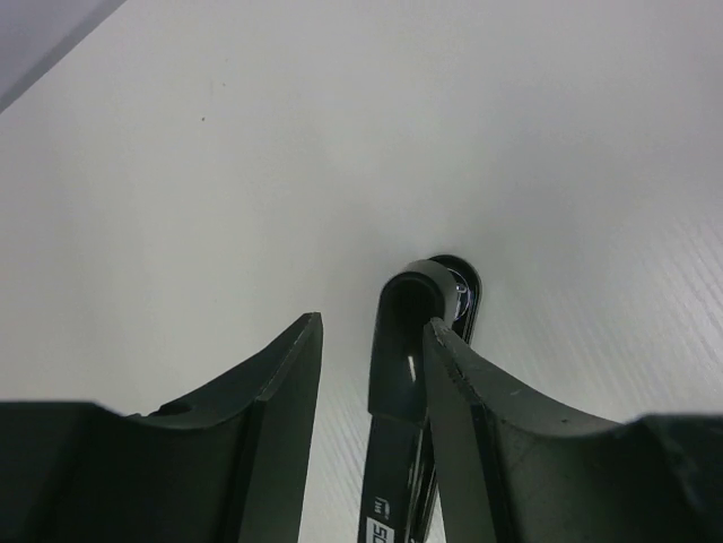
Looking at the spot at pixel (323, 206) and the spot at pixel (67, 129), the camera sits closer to the spot at pixel (323, 206).
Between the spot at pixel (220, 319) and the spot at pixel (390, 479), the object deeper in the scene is the spot at pixel (220, 319).
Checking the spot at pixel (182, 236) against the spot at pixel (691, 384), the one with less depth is the spot at pixel (691, 384).
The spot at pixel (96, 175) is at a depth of 33.0 centimeters.
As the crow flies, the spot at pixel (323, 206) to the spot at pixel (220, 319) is 10.0 centimeters.
